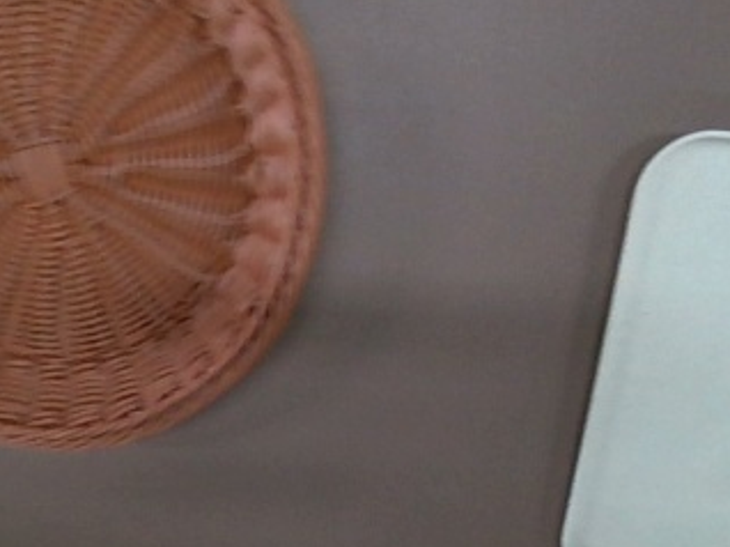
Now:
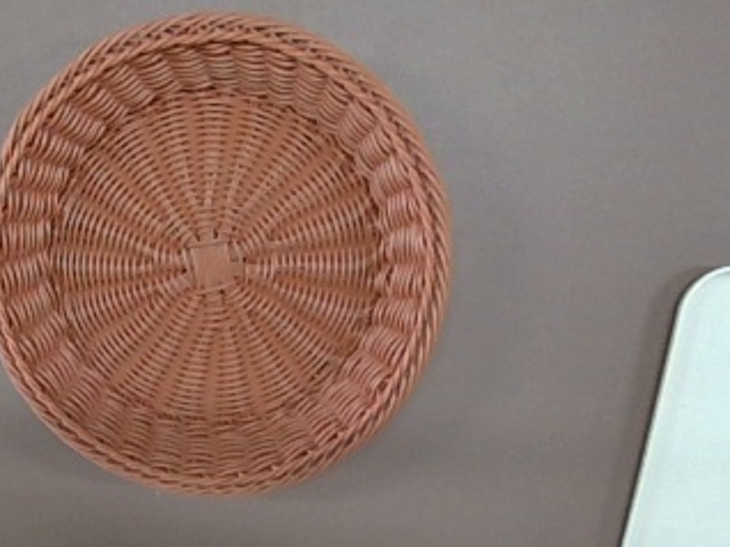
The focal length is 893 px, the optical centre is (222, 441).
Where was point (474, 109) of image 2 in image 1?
out of view
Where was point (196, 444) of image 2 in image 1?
[49, 388]
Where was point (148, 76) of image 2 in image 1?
out of view
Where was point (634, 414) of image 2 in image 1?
[584, 327]
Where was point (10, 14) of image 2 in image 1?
out of view
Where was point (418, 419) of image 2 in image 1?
[318, 345]
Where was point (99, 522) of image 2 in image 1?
out of view
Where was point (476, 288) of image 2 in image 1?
[377, 179]
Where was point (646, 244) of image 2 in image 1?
[591, 110]
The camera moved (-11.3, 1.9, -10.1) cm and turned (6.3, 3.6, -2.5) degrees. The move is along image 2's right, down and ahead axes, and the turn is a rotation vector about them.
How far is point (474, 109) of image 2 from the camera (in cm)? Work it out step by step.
Match in image 1: out of view, so can't triangulate
Depth by eye ≈ 57.5 cm
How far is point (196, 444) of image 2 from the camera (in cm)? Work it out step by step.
Match in image 1: (49, 388)
Lens distortion: small
With the camera's turn undone = (49, 388) rotated by (-6.3, -3.6, 2.5) degrees = (-9, 477)
Shift in x = -9 - 196 = -205 px
Pixels from centre = -9 - 222 = -231 px
Depth = (focal length · move right - pixels from centre · move ahead) / shift = (893 · (-11.3) - (-231) · (-10.1)) / (-205) = (-10090.9 - 2333.1) / (-205) = -12424 / (-205) = 60.6 cm
